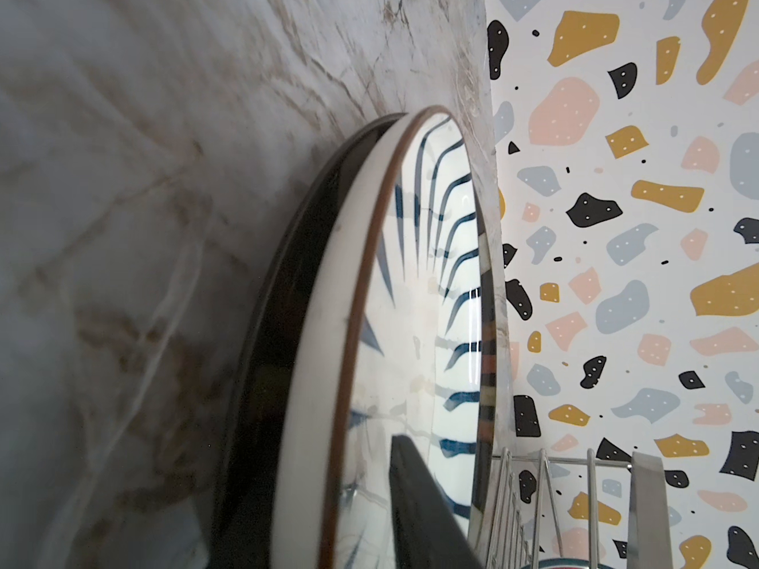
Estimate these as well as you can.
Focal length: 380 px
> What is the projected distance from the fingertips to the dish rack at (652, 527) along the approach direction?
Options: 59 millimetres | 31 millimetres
59 millimetres
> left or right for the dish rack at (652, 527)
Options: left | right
right
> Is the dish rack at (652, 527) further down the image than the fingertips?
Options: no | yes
yes
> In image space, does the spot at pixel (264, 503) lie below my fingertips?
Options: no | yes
yes
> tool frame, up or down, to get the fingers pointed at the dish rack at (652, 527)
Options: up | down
down
